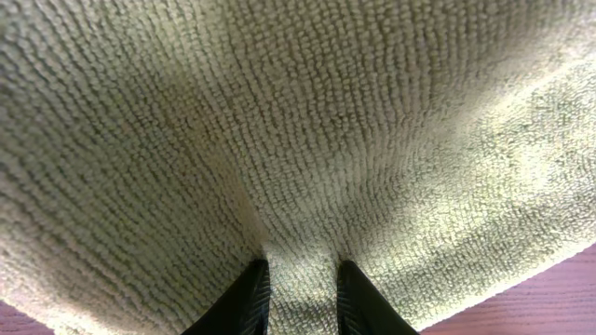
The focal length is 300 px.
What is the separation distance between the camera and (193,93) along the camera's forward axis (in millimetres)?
73

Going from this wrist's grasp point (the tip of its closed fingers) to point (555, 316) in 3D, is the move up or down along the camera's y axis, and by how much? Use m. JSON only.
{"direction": "down", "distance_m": 0.041}

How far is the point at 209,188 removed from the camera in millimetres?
83

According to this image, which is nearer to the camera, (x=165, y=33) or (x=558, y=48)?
(x=165, y=33)

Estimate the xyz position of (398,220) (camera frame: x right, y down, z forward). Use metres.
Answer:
(0.034, 0.018, 0.104)

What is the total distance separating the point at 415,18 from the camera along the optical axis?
0.249ft

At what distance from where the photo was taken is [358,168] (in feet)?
0.30

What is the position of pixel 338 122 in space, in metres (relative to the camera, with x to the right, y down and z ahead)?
(0.010, -0.013, 0.083)

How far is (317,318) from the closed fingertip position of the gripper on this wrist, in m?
0.02

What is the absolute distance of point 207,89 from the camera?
7.4 cm

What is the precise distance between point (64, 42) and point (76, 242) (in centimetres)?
4.8

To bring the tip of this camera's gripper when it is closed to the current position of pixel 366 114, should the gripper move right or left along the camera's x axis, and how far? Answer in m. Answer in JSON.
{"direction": "right", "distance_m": 0.019}

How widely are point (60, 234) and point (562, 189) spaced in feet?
0.54

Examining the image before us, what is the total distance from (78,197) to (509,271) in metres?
0.15

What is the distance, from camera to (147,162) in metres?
0.08

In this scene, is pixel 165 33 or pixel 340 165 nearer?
pixel 165 33

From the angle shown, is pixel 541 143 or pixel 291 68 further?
pixel 541 143

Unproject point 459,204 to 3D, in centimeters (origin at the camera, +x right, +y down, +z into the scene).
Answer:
(5.8, 1.3, 10.9)

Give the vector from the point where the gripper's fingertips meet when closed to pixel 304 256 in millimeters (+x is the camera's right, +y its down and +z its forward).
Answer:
(2, -5, 2)

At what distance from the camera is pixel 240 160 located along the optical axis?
8.2cm

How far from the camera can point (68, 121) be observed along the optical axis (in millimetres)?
68

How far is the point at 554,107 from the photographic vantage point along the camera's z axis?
10.3 cm

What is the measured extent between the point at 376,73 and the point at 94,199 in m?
0.08

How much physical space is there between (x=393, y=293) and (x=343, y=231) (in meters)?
0.03

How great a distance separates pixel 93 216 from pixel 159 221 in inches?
0.62
